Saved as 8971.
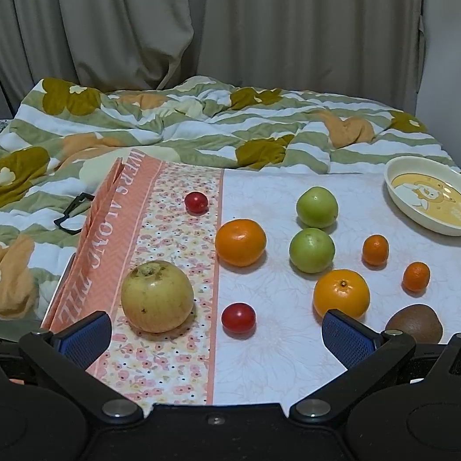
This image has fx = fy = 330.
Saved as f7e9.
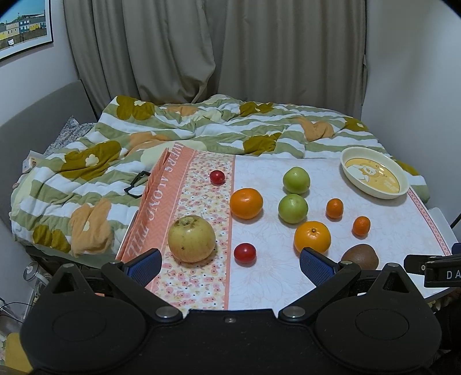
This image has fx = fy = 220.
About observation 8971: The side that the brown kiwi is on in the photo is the right.
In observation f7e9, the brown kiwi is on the right.
